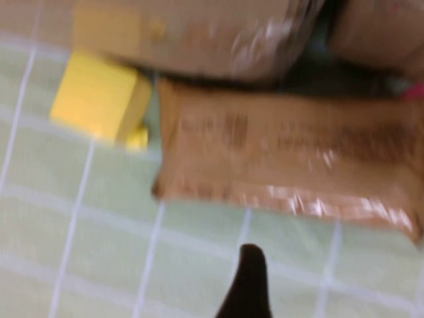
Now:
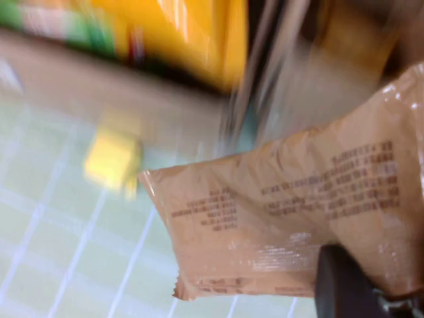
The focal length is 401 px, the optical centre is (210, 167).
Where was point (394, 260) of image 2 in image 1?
moved
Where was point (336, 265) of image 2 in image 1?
on the gripper
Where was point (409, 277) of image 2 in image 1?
on the gripper
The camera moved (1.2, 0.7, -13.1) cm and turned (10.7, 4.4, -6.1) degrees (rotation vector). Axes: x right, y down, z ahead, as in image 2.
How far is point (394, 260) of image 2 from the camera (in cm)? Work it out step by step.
In image 1: it moved, so can't triangulate
Depth ~ 10.6 cm
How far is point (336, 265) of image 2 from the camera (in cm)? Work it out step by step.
In image 1: it moves with the camera, so can't triangulate
Depth ~ 10.1 cm
